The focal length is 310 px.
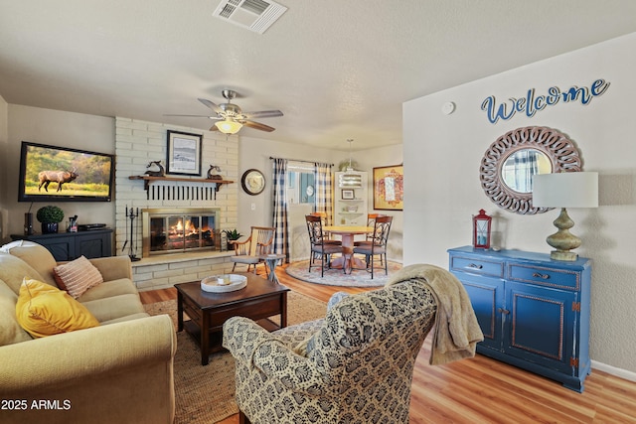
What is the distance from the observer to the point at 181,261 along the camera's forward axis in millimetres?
4719

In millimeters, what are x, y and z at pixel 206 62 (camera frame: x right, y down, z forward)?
(-980, -1315, 2678)

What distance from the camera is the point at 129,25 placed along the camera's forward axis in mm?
2129

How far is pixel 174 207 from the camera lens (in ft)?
16.4

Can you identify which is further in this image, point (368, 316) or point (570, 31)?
point (570, 31)

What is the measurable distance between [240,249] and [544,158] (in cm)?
450

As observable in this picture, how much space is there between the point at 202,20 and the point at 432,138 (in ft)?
8.23

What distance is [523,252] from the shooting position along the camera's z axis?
2643mm

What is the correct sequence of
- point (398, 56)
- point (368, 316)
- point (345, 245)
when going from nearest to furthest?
point (368, 316) → point (398, 56) → point (345, 245)

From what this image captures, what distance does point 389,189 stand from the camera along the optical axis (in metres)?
6.66

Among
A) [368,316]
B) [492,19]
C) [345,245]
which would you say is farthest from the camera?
[345,245]

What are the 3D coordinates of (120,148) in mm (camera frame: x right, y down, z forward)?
(-2910, -938, 4508)

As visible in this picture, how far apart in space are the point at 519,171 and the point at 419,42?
1449mm

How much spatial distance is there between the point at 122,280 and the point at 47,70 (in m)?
2.09

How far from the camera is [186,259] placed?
475 cm

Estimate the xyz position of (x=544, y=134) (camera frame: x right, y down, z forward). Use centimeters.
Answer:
(193, -66, 261)

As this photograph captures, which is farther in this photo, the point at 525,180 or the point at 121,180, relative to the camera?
the point at 121,180

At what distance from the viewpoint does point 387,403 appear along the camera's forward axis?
144 cm

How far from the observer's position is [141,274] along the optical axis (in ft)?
14.5

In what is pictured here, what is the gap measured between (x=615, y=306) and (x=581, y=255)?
41 centimetres

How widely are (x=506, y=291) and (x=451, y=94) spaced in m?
2.05

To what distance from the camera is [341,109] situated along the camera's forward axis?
4.02m

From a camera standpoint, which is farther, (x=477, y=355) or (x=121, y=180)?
(x=121, y=180)
